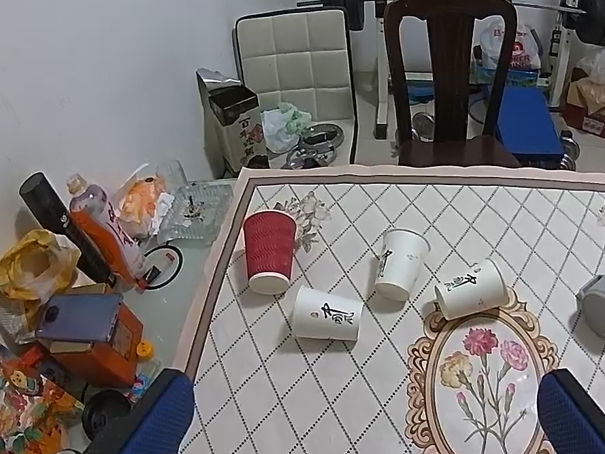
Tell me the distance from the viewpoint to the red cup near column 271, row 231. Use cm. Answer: 61.5cm
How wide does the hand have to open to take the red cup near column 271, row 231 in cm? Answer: 7.2cm
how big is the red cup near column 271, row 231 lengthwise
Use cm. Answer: 12.8cm
